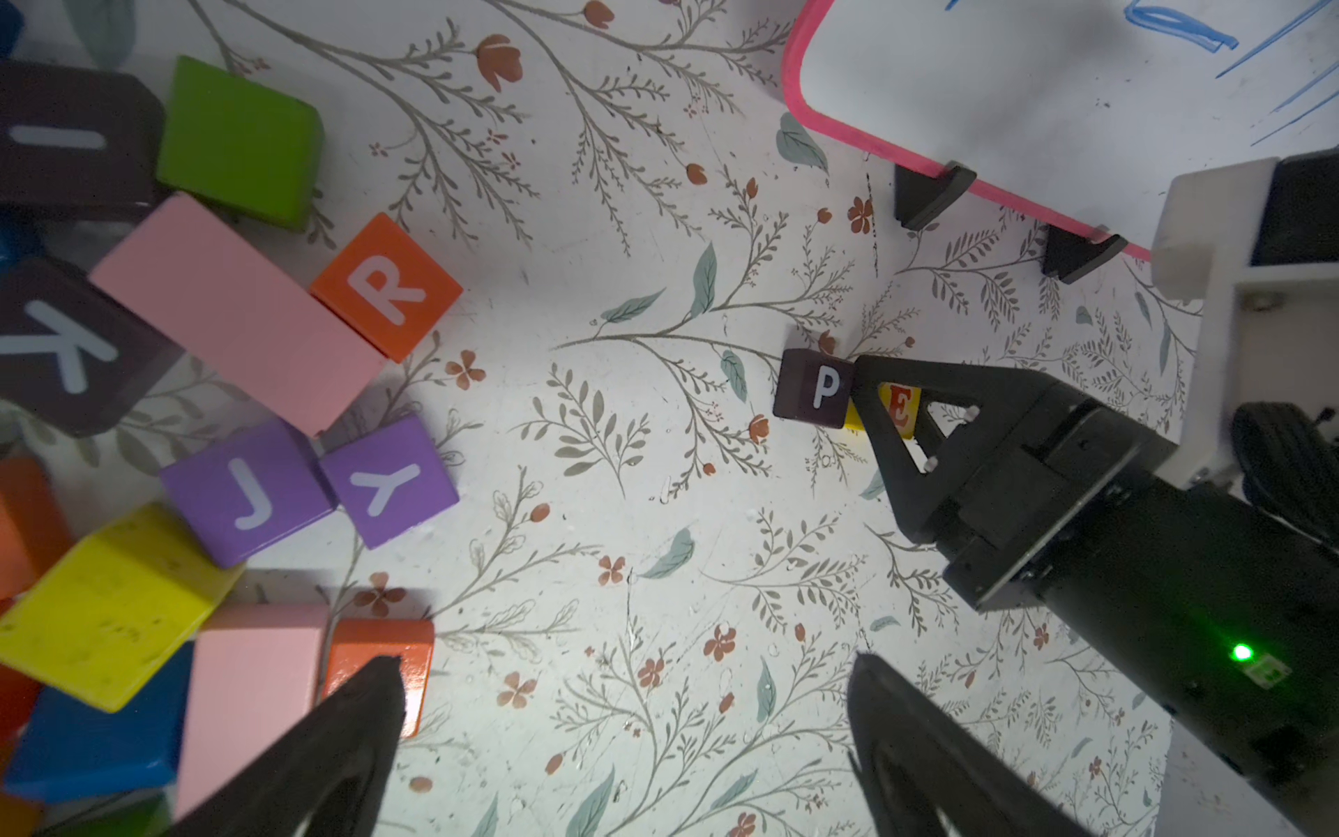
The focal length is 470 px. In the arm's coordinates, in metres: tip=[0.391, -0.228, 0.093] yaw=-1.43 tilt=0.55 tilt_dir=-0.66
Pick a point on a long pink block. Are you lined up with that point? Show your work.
Long pink block: at (239, 311)
Spot straight below the gripper: (540, 534)
Offset right in the picture: about -0.081 m
Offset up in the picture: about 0.074 m
Picture right, in the arm's axes = (cos(yaw), sin(yaw)) = (cos(-1.43), sin(-1.43)) = (0.140, -0.990)
Picture up, in the arm's axes = (-sin(yaw), cos(yaw)) = (0.990, 0.140)
Move = offset right * picture right + offset up * picture up = -0.081 * (0.140, -0.990) + 0.074 * (0.990, 0.140) = (0.062, 0.091) m
Target = tip + move = (0.391, -0.228) + (0.062, 0.091) = (0.453, -0.137) m
Length of the move = sqrt(0.062^2 + 0.091^2) = 0.110 m
Lined up (within 0.02 m)? 0.110 >= 0.02, so no
